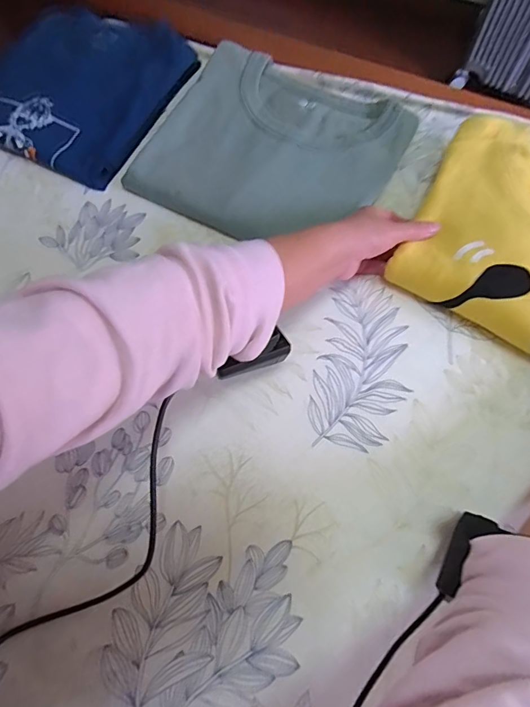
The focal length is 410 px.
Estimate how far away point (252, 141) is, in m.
0.474
